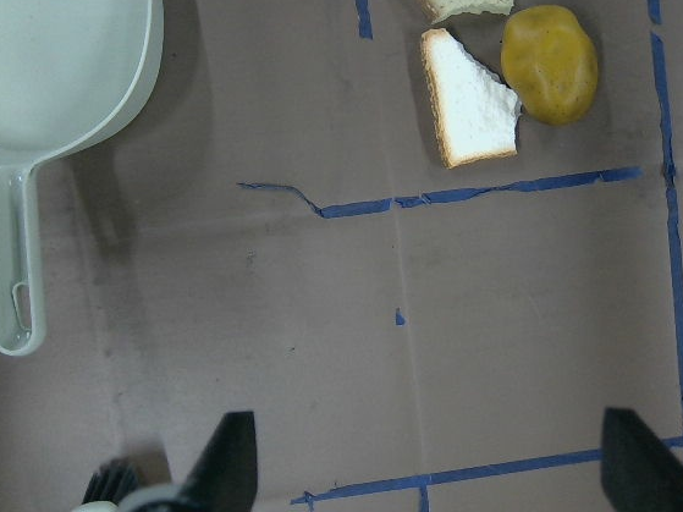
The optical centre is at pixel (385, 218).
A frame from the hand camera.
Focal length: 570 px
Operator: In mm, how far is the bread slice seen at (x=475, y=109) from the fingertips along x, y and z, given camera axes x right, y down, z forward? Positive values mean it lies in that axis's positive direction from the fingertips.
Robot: 60, -144, 289
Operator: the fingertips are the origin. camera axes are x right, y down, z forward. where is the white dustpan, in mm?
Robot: -252, -213, 282
